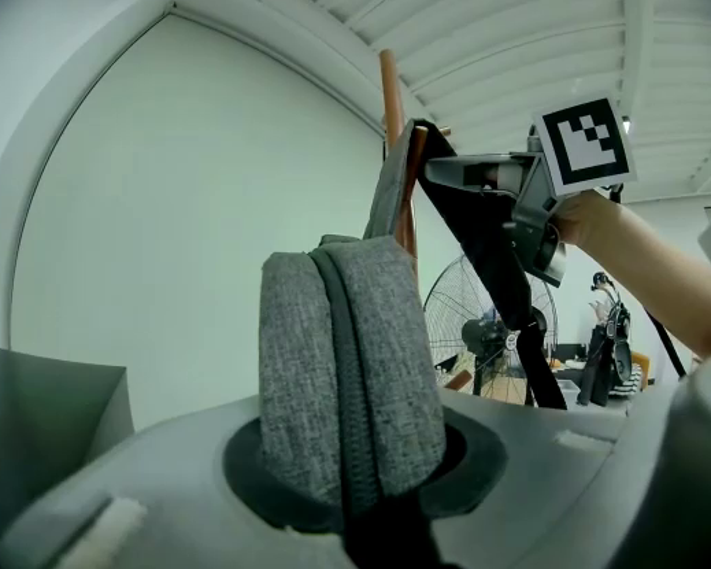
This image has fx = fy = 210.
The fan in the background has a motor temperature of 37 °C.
> How do the spot at pixel (x=207, y=165) and the pole located at (x=388, y=103) compare, which is closer to the camera?
I'd say the pole located at (x=388, y=103).
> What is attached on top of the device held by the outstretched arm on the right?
A panel bearing a black-and-white square marker is on top of the device.
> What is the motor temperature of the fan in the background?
The motor temperature of the fan is 37 °C.
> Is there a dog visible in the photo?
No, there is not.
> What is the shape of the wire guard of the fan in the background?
The wire guard of the fan is round.
